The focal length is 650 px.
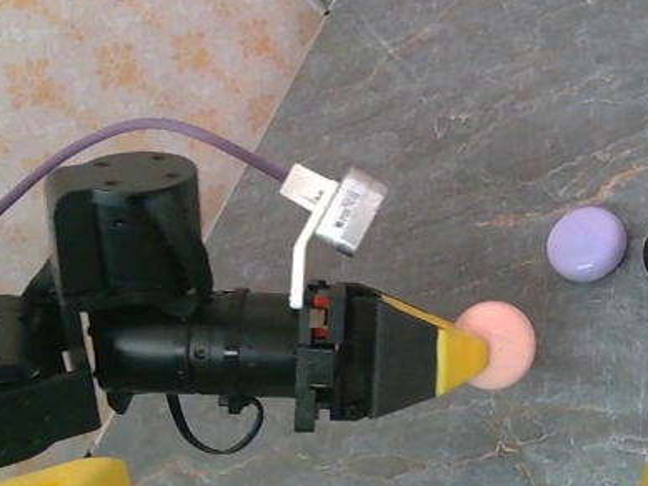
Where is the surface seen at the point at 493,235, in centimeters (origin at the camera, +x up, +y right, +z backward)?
(0.5, 12.4, -46.5)

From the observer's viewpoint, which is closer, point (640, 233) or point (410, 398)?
point (410, 398)

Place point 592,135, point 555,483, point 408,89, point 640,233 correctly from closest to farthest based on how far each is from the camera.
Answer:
point 555,483 → point 640,233 → point 592,135 → point 408,89

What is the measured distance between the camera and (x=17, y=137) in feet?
2.29

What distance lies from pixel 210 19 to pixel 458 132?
1.344 ft

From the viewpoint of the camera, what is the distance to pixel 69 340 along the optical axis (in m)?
0.32

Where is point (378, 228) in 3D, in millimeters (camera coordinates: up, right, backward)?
(12, 48, -556)

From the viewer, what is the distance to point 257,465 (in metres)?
0.52

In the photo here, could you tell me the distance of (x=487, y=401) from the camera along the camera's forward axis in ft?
1.33

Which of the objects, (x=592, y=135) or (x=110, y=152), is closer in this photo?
(x=592, y=135)

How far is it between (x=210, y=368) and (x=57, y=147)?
0.49 meters

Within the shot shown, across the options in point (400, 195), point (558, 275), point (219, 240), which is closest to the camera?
point (558, 275)

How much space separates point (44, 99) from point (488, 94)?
1.523 ft

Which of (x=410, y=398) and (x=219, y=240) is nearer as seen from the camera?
(x=410, y=398)

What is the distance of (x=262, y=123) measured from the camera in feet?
2.87

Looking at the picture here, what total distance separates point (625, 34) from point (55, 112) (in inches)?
22.34

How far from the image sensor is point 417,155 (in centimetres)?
56.7

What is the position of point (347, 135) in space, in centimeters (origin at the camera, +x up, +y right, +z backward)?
(10.8, 2.5, -65.6)

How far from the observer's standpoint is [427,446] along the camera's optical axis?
419mm

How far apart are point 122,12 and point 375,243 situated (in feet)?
1.38

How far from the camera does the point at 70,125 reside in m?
0.73

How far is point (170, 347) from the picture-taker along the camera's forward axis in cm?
32.5

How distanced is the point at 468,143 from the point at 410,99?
0.11 meters
